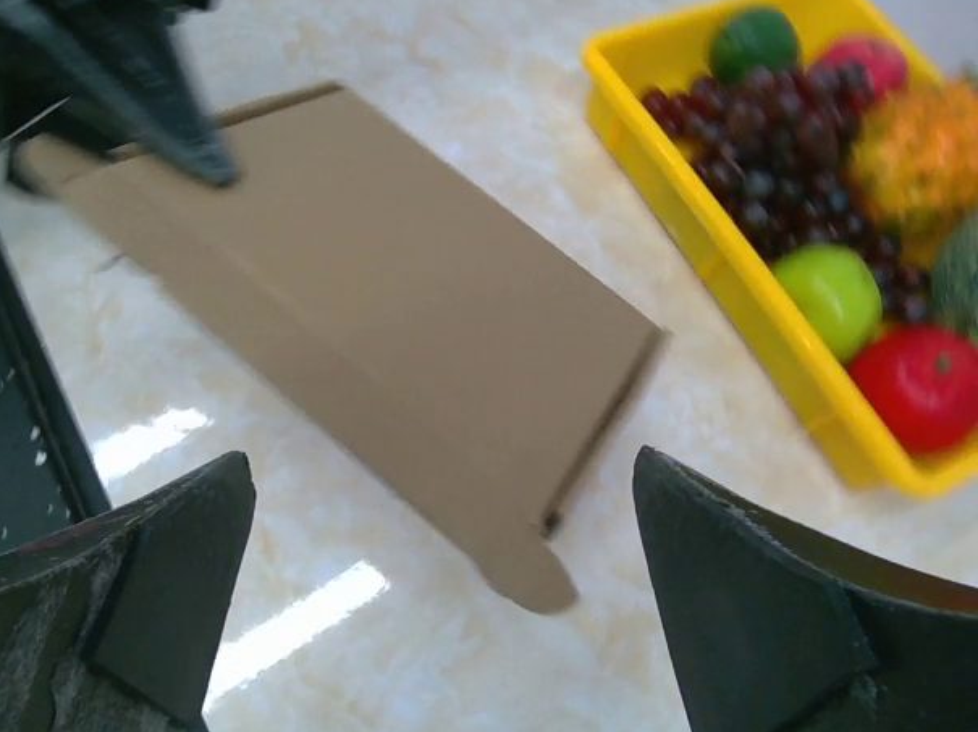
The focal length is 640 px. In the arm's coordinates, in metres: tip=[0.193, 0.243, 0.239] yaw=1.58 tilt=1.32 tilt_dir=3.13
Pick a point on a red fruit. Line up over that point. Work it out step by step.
Red fruit: at (915, 375)
Going straight down, the gripper lands at: (430, 519)
Gap right in the image ≈ 0.276 m
Gap up in the image ≈ 0.109 m
Image right, in the arm's axes = (cos(yaw), sin(yaw)) = (cos(1.58), sin(1.58)) = (-0.009, 1.000)
Image up, in the arm's axes = (-sin(yaw), cos(yaw)) = (-1.000, -0.009)
Move = gap right × image right + gap up × image up = 0.276 × (-0.009, 1.000) + 0.109 × (-1.000, -0.009) = (-0.111, 0.275) m
New position = tip + move = (0.193, 0.243) + (-0.111, 0.275) = (0.082, 0.518) m
Length of the move = √((-0.111)² + 0.275²) = 0.297 m
Lined up before moving (within 0.02 m)? 0.297 ≥ 0.02, so no
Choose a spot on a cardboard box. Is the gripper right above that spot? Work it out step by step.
Cardboard box: at (425, 327)
Going straight down, the gripper lands at: (430, 519)
Gap right in the image ≈ -0.003 m
Gap up in the image ≈ 0.070 m
Image right, in the arm's axes = (cos(yaw), sin(yaw)) = (cos(1.58), sin(1.58)) = (-0.009, 1.000)
Image up, in the arm's axes = (-sin(yaw), cos(yaw)) = (-1.000, -0.009)
Move = gap right × image right + gap up × image up = -0.003 × (-0.009, 1.000) + 0.070 × (-1.000, -0.009) = (-0.070, -0.004) m
New position = tip + move = (0.193, 0.243) + (-0.070, -0.004) = (0.123, 0.239) m
Length of the move = √((-0.070)² + (-0.004)²) = 0.070 m
Lined up (within 0.02 m)? 0.070 ≥ 0.02, so no
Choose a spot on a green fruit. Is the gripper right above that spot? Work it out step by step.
Green fruit: at (825, 277)
Going straight down, the gripper lands at: (430, 519)
Gap right in the image ≈ 0.238 m
Gap up in the image ≈ 0.173 m
Image right, in the arm's axes = (cos(yaw), sin(yaw)) = (cos(1.58), sin(1.58)) = (-0.009, 1.000)
Image up, in the arm's axes = (-sin(yaw), cos(yaw)) = (-1.000, -0.009)
Move = gap right × image right + gap up × image up = 0.238 × (-0.009, 1.000) + 0.173 × (-1.000, -0.009) = (-0.175, 0.236) m
New position = tip + move = (0.193, 0.243) + (-0.175, 0.236) = (0.018, 0.479) m
Length of the move = √((-0.175)² + 0.236²) = 0.294 m
Lined up (within 0.02 m)? 0.294 ≥ 0.02, so no
